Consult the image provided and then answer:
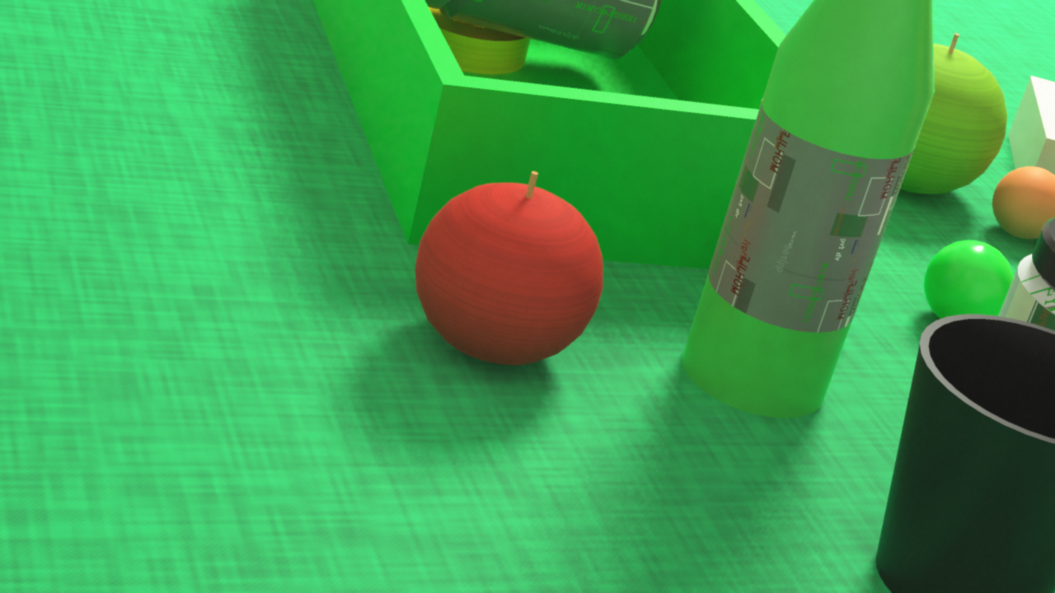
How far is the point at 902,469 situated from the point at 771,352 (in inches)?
3.97

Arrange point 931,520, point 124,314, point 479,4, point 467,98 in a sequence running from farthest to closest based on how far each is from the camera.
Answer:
1. point 479,4
2. point 467,98
3. point 124,314
4. point 931,520

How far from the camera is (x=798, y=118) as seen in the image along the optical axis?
2.193 feet

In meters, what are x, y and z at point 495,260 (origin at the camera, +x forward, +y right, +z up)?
(0.668, -0.012, 0.013)

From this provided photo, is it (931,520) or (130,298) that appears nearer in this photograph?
(931,520)

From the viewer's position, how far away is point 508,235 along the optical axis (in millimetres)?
670

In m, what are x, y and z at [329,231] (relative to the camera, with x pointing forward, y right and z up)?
(0.773, -0.084, 0.028)

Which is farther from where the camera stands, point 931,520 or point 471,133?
point 471,133

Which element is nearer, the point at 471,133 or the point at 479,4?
the point at 471,133

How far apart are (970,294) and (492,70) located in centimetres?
29.0

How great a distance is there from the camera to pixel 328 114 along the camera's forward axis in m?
0.879

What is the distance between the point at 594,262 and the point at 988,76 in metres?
0.338

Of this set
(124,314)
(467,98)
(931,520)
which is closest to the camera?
(931,520)

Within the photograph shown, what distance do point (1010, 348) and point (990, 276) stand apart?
0.167 meters

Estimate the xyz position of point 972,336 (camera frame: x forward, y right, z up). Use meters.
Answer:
(0.639, 0.156, -0.014)

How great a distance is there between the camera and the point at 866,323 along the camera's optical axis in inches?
32.00

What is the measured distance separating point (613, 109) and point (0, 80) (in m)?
0.282

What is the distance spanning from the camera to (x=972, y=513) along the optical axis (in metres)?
0.595

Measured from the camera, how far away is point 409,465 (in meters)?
0.634

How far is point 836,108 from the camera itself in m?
0.659

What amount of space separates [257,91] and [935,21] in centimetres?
55.0

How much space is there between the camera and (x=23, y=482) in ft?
1.894

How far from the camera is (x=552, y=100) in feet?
2.494
